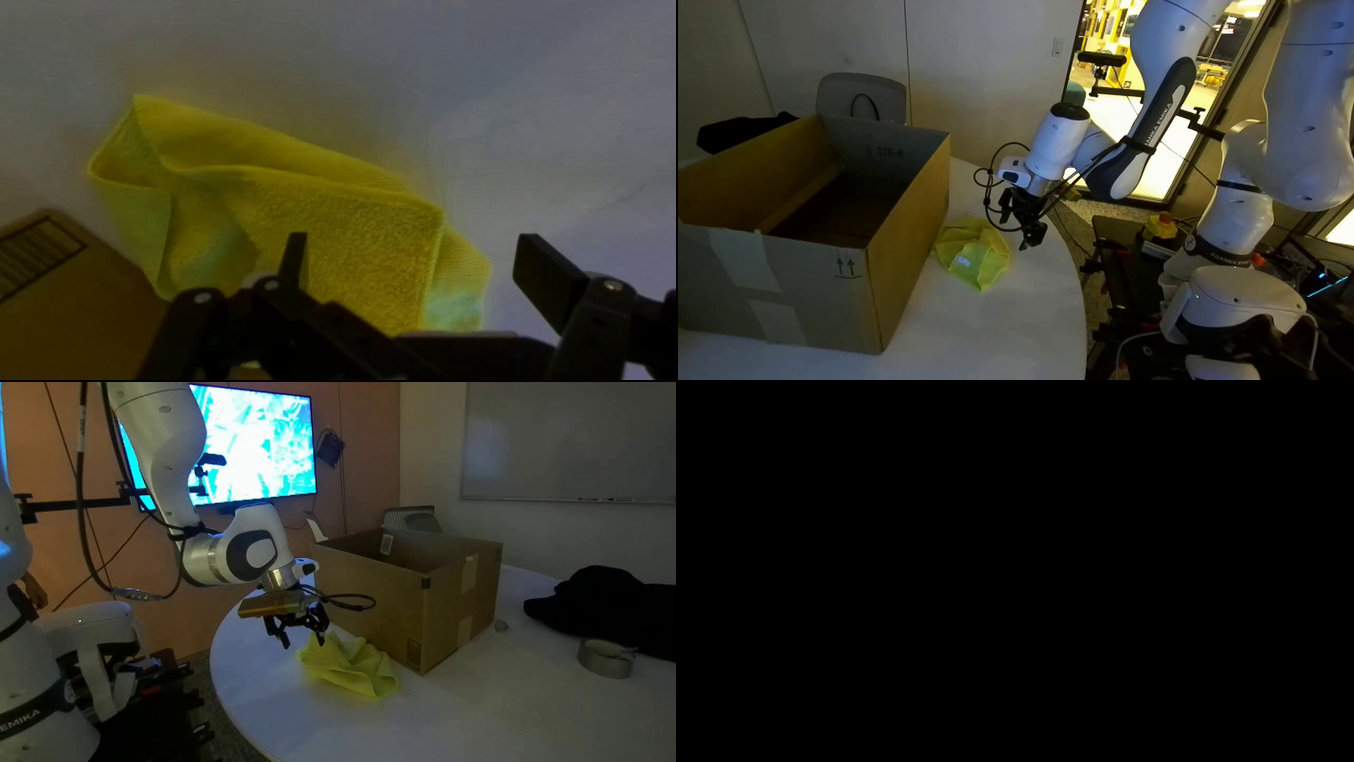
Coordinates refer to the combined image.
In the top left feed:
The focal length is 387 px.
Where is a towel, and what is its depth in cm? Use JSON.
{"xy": [365, 248], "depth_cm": 21.1}
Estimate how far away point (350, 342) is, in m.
0.08
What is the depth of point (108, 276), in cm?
28.4
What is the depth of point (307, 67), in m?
0.23
